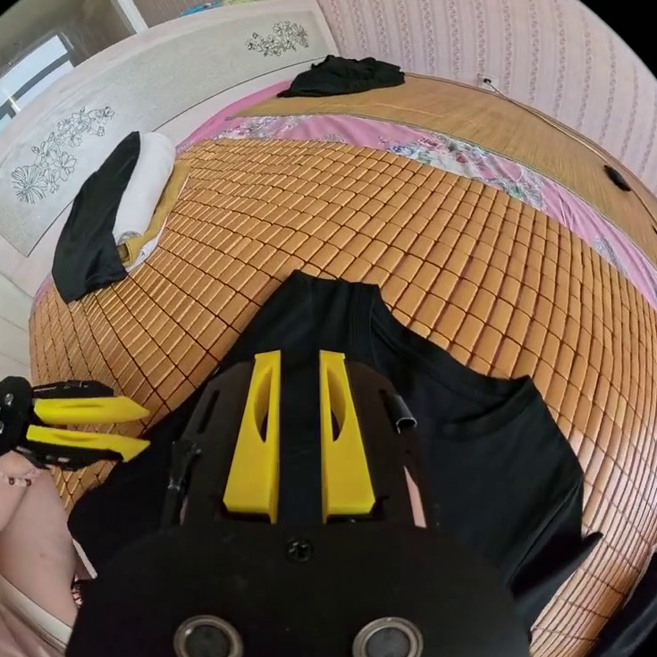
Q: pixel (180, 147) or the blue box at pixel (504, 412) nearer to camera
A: no blue box in this image
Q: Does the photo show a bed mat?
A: yep
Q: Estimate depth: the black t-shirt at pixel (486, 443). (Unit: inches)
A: 8.2
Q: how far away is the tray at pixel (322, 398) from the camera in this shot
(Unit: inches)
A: no tray visible
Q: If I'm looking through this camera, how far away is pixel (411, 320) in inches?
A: 11.3
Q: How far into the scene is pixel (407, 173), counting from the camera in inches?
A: 16.9
